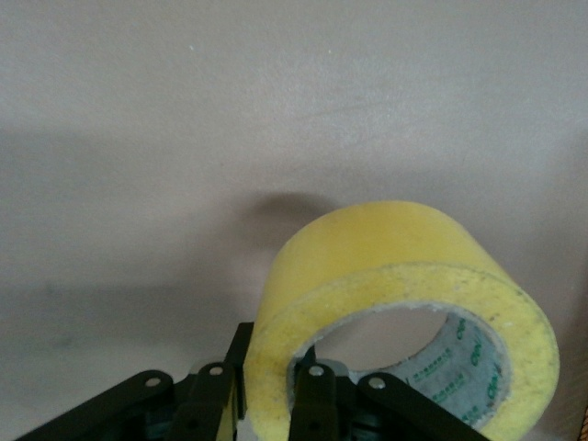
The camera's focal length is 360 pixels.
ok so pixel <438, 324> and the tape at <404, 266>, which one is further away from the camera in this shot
pixel <438, 324>
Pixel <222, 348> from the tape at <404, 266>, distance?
0.142 m
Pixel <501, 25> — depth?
0.211 m
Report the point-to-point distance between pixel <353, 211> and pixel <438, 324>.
0.146 m
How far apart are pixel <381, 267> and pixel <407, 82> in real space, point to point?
0.139 m
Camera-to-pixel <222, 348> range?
0.211 m
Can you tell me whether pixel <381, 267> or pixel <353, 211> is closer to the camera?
pixel <381, 267>
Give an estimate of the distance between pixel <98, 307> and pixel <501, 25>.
0.280 m
